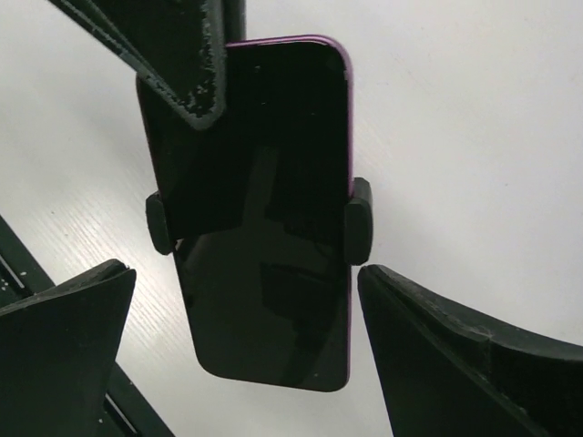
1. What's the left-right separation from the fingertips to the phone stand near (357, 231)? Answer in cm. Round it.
4 centimetres right
